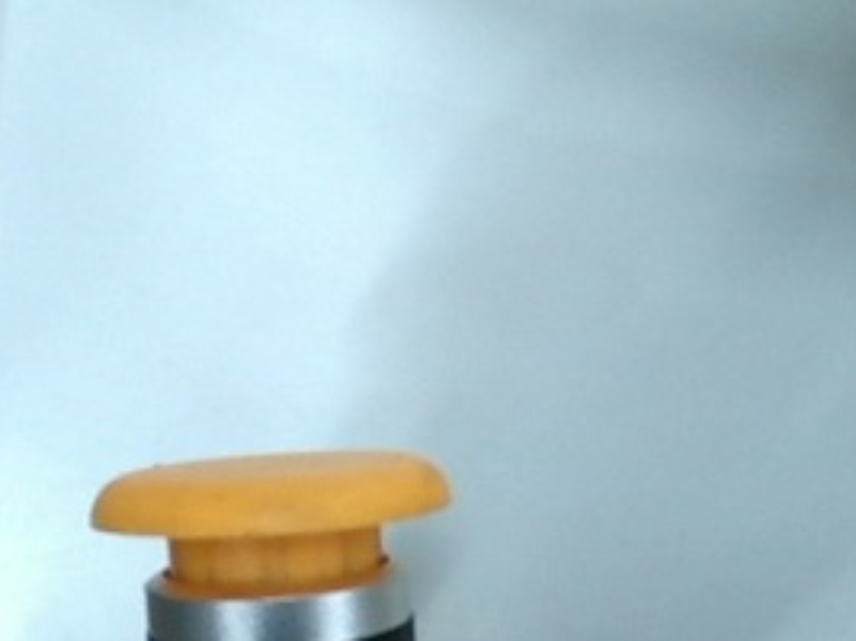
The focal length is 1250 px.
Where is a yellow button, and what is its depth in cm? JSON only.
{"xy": [258, 527], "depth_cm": 12.9}
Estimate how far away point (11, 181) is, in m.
0.218
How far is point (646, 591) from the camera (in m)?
0.231
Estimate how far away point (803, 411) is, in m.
0.222
